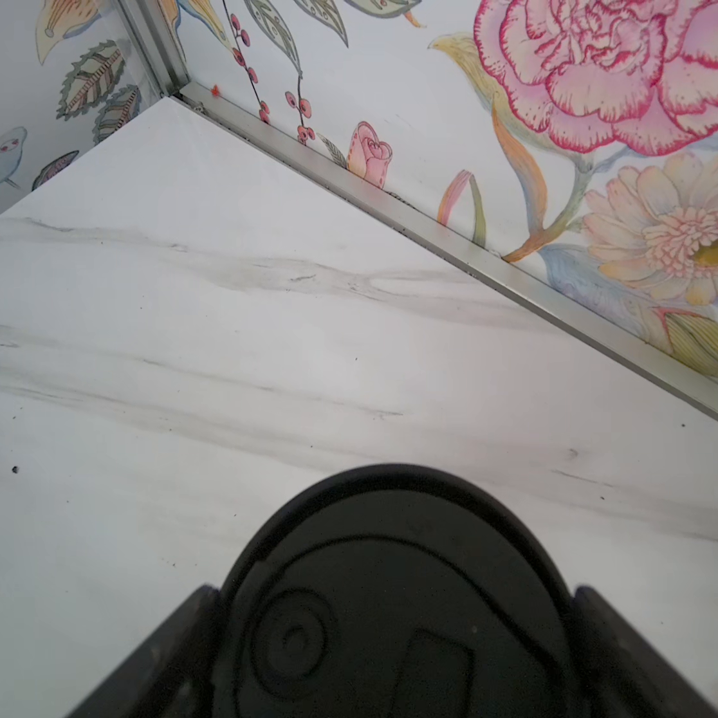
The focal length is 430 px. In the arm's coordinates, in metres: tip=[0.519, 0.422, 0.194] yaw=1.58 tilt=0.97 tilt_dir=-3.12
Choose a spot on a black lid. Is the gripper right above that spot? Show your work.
Black lid: at (388, 635)
Where the gripper would land: (393, 616)
Gap right in the image ~ 0.000 m
Gap up in the image ~ -0.003 m
Image right, in the arm's axes = (cos(yaw), sin(yaw)) = (cos(1.58), sin(1.58)) = (-0.009, 1.000)
Image up, in the arm's axes = (-sin(yaw), cos(yaw)) = (-1.000, -0.009)
Move = gap right * image right + gap up * image up = 0.000 * (-0.009, 1.000) + (-0.003) * (-1.000, -0.009) = (0.003, 0.000) m
Goal = tip + move = (0.519, 0.422) + (0.003, 0.000) = (0.522, 0.422) m
Distance to move = sqrt(0.003**2 + 0.000**2) = 0.003 m
Lined up (within 0.02 m)? 0.003 < 0.02, so yes
